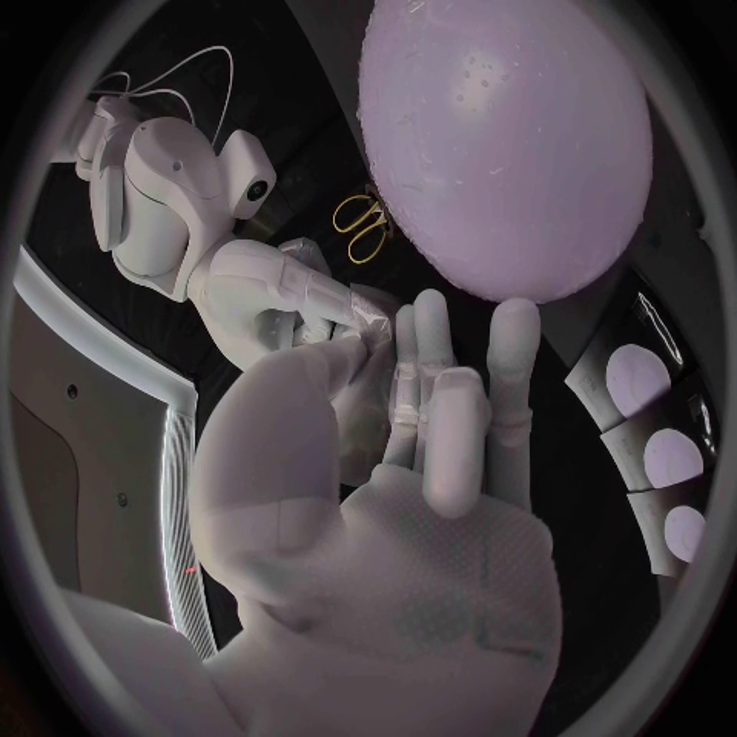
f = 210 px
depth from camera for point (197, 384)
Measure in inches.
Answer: Estimated at 52.2 in.
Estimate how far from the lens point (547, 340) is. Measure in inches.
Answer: I'd say 8.9 in.
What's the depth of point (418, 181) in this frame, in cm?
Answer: Estimated at 7.0 cm.
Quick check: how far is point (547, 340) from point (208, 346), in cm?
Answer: Best guess: 173.3 cm.
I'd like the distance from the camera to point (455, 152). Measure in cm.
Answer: It's roughly 5.1 cm from the lens.
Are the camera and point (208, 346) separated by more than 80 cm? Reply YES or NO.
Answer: YES
